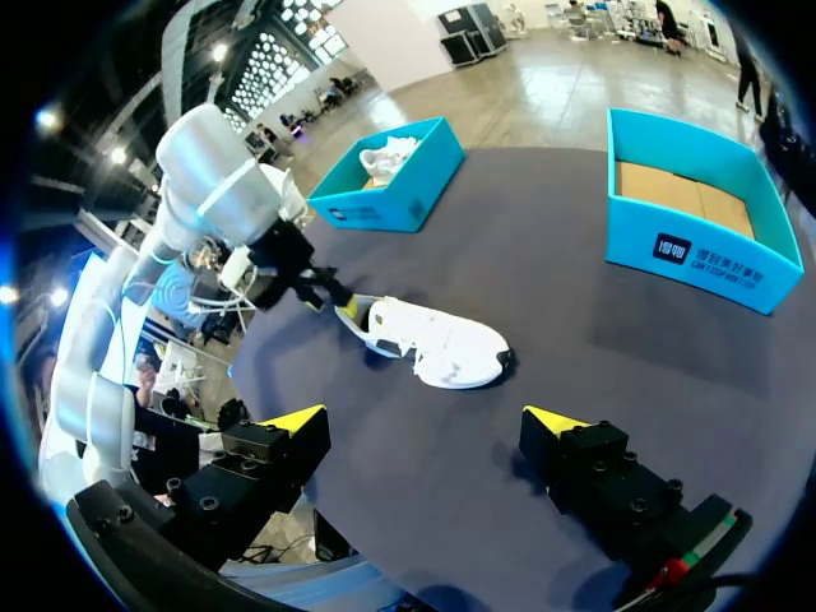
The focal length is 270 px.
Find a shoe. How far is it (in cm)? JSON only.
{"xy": [454, 351], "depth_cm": 36.1}
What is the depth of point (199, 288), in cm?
183.4
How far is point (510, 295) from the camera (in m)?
0.427
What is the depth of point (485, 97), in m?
2.519
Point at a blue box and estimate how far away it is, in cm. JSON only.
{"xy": [398, 207], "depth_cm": 53.9}
